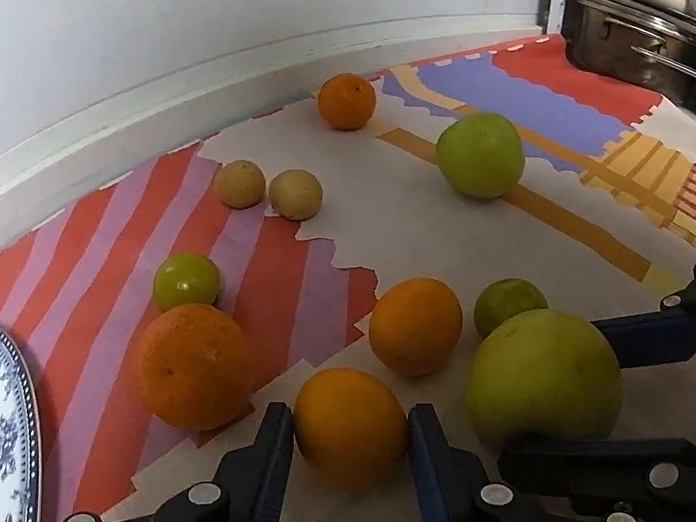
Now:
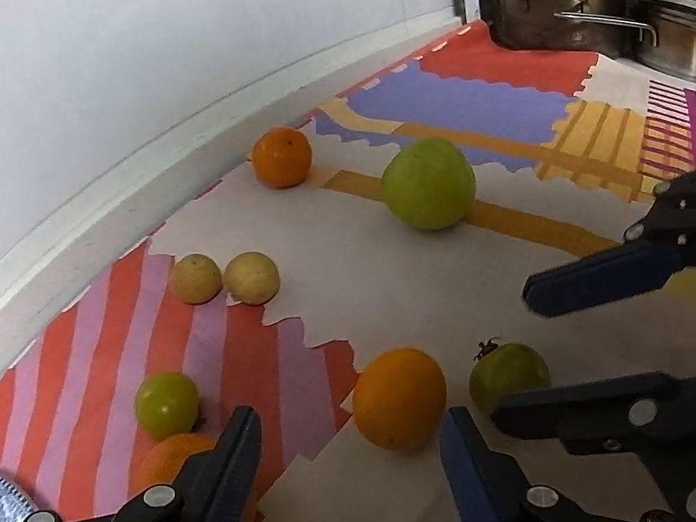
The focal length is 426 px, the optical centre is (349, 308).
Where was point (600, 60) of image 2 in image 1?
[663, 103]
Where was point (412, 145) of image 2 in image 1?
[472, 115]
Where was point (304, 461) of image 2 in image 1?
[307, 366]
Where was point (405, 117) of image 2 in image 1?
[467, 100]
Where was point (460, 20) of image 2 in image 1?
[541, 29]
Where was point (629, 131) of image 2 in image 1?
[675, 170]
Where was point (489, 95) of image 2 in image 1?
[552, 102]
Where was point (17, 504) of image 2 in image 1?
[5, 353]
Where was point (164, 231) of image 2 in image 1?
[217, 139]
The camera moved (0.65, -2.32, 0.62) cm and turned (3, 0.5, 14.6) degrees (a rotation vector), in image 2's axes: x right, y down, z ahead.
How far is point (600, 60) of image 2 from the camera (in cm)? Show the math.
In image 1: (663, 103)
Lens distortion: too large to triangulate
Depth: about 38.6 cm
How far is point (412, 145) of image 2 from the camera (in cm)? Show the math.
In image 1: (472, 115)
Lens distortion: too large to triangulate
Depth: about 20.3 cm
